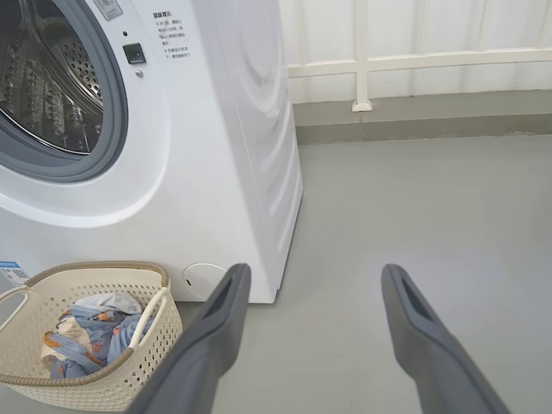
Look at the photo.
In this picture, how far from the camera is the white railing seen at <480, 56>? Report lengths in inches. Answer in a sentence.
The camera is 40.5 inches from the white railing seen at <480, 56>.

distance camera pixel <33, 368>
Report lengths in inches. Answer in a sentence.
The depth is 22.3 inches.

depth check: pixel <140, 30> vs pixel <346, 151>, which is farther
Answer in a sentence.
The more distant is pixel <346, 151>.

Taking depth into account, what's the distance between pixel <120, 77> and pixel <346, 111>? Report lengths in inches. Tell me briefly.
Around 36.7 inches, point to point.

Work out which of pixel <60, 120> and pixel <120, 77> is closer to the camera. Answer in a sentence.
Pretty sure it's pixel <120, 77>.

